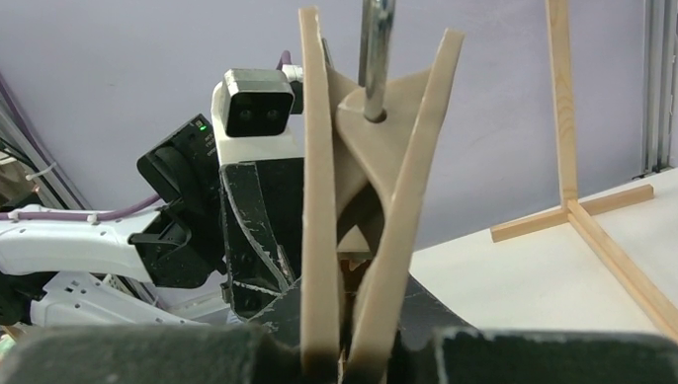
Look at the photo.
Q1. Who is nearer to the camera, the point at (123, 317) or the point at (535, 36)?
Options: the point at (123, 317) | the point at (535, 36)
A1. the point at (123, 317)

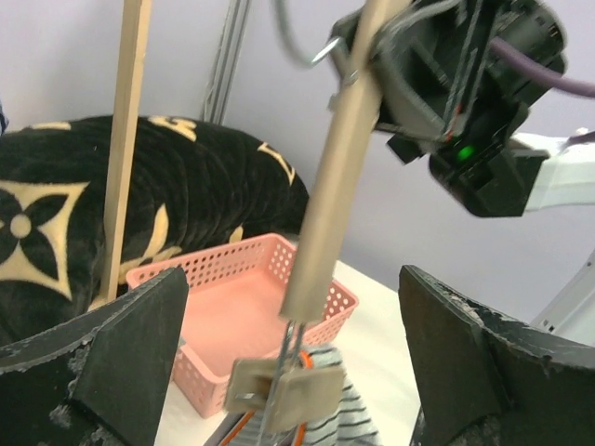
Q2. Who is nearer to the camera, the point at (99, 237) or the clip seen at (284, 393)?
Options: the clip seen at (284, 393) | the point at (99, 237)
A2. the clip seen at (284, 393)

